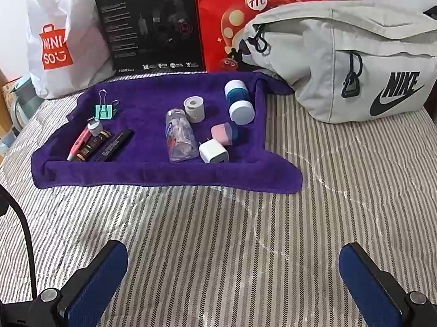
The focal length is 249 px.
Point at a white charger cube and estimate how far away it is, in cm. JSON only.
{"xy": [214, 151], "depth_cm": 30.1}
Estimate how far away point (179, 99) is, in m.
0.414
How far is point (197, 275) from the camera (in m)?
0.237
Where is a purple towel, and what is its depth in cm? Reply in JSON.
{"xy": [156, 175], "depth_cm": 29.0}
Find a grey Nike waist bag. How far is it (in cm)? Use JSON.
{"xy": [350, 58], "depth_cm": 27.8}
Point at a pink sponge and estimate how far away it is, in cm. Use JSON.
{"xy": [221, 133], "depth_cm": 33.0}
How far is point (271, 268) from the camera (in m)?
0.238
